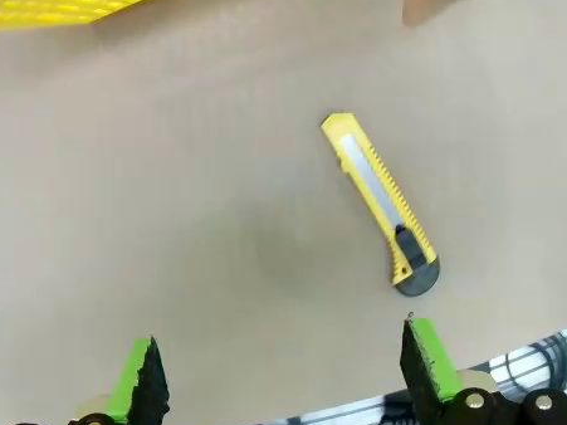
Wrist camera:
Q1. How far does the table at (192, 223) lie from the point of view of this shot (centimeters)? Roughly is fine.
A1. around 33 cm

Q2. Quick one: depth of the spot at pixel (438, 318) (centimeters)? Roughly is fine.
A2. around 34 cm

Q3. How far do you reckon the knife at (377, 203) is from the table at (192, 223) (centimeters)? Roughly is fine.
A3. around 13 cm

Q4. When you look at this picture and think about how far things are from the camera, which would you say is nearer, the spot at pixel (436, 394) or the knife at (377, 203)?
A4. the spot at pixel (436, 394)

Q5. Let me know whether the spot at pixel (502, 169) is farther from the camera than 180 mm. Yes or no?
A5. yes

